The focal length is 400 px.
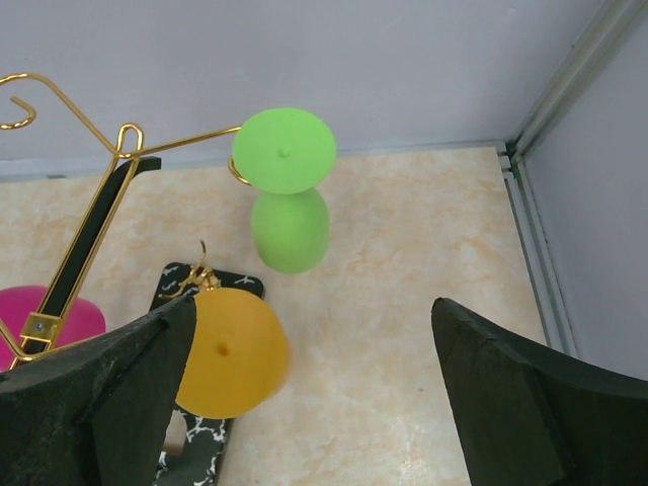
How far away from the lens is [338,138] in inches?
23.98

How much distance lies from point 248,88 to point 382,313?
1.112ft

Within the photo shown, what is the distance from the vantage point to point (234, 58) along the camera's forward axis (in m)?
0.461

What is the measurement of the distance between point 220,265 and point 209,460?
241 millimetres

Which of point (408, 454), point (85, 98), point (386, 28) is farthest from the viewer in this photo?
point (85, 98)

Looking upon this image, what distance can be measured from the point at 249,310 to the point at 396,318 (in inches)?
12.46

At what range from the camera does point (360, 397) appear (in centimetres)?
48.9

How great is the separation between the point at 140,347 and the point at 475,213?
1.795 feet

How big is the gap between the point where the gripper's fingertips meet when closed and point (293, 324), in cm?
38.3

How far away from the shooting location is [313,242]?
0.382 metres

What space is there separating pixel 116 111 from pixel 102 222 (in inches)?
12.93

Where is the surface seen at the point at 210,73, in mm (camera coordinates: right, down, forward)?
(-138, -210, 479)

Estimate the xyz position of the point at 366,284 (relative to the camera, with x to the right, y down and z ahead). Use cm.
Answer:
(5.7, 5.1, 53.9)

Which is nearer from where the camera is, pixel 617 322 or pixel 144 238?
pixel 617 322

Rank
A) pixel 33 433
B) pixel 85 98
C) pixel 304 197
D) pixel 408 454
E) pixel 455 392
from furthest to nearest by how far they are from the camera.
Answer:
1. pixel 85 98
2. pixel 408 454
3. pixel 304 197
4. pixel 455 392
5. pixel 33 433

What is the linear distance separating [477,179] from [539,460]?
1.857ft

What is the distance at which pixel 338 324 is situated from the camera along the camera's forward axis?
521mm

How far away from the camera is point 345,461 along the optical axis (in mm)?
464

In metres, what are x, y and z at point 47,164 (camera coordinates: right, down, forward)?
(-0.431, -0.127, 0.611)

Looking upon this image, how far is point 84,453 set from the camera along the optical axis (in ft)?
0.255

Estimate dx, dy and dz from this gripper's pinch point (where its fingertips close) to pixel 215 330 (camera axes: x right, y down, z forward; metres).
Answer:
(-0.062, 0.031, 0.091)

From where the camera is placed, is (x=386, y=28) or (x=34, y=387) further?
(x=386, y=28)

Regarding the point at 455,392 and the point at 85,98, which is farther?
the point at 85,98

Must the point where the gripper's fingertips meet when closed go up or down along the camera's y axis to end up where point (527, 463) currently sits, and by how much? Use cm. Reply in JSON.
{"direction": "down", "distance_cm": 2.5}

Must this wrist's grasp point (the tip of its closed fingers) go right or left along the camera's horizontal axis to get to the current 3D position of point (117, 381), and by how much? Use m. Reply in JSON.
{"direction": "left", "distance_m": 0.044}

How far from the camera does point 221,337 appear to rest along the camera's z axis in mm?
239

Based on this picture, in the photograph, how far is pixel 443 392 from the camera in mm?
490
